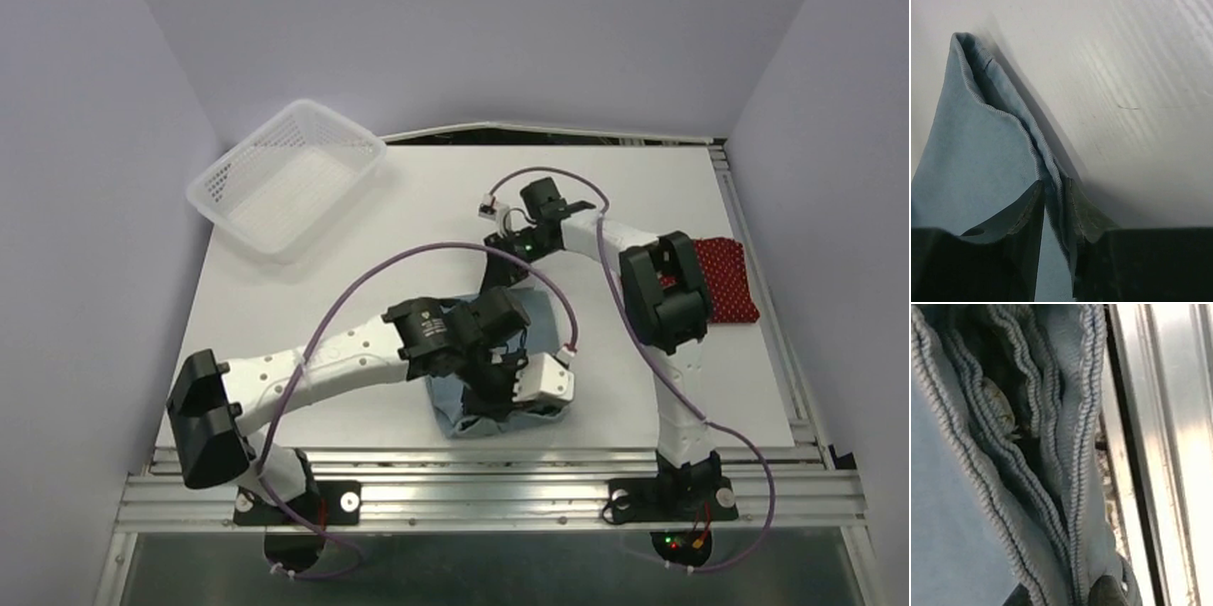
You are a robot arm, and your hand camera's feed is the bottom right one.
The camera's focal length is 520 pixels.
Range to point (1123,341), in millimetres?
Depth: 286 millimetres.
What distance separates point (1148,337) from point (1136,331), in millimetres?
approx 7 millimetres
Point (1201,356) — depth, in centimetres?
Looks like 29 centimetres.
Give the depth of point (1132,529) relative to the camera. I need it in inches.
Maybe 12 inches.
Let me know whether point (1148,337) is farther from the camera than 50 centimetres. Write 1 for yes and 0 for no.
0
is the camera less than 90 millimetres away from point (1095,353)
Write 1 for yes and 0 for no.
0
